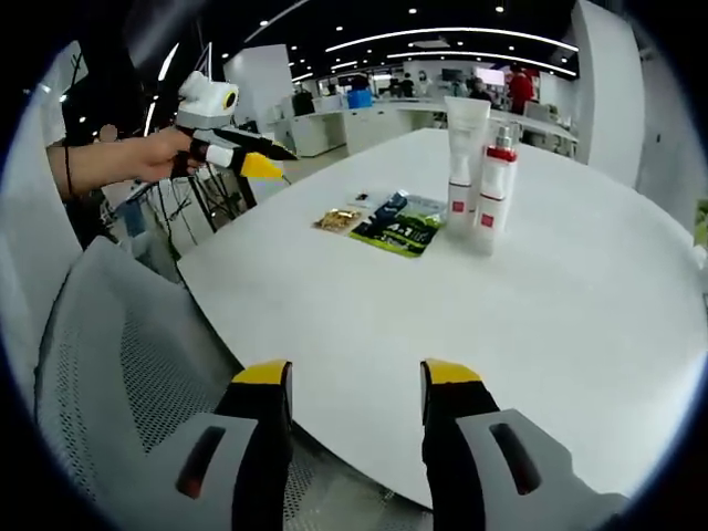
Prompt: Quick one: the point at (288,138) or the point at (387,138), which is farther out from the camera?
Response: the point at (288,138)

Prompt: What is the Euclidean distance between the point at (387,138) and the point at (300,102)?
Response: 1665 mm

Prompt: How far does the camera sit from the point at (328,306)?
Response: 245 mm

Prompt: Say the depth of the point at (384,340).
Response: 206 mm

